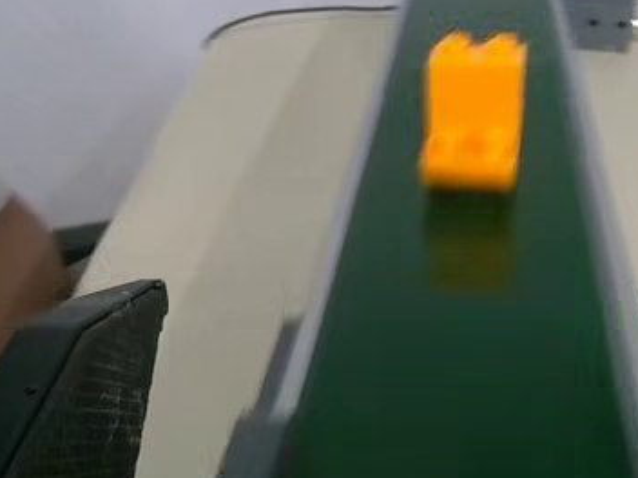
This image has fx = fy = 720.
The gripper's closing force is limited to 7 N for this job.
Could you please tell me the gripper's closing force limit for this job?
The closing force limit is 7 N.
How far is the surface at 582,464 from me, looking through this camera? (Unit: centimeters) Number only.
13.7
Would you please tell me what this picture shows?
An orange, block-like object sits on a dark green conveyor-like strip on a pale table, with a dark gripper finger at the lower left.
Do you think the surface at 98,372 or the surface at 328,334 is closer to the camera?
surface at 98,372
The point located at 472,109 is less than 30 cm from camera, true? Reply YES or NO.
YES.
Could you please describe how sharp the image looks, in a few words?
Somewhat blurry and soft.
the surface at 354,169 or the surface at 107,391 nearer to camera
surface at 107,391
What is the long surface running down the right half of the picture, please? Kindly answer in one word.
Conveyor
